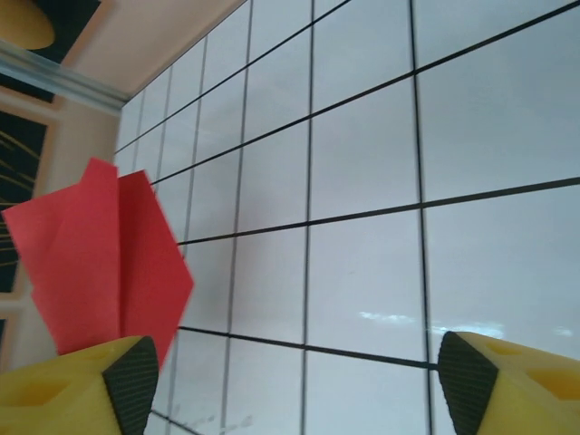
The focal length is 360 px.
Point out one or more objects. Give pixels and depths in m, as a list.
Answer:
- red paper (101, 263): 0.237 m

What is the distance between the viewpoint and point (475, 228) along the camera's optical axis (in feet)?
0.690

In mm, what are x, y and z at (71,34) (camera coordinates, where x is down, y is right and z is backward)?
(-302, -354, -574)

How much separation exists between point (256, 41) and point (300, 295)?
0.298 metres

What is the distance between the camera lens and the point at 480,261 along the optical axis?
205 millimetres

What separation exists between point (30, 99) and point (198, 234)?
49.0cm

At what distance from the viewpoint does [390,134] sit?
26.3cm

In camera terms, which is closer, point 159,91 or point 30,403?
point 30,403

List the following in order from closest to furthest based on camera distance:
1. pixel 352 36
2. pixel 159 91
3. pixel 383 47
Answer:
1. pixel 383 47
2. pixel 352 36
3. pixel 159 91

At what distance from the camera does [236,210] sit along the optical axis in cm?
38.0

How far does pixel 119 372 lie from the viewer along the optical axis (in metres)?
0.076

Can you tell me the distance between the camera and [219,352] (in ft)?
1.168

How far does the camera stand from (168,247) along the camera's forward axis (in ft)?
0.857

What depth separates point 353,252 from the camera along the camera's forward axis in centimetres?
26.7

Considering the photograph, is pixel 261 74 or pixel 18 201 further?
pixel 18 201

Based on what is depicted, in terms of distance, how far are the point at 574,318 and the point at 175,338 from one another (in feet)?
1.237

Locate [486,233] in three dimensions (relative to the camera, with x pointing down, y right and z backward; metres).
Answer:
(0.007, 0.114, -0.206)

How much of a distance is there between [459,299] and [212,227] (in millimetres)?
273
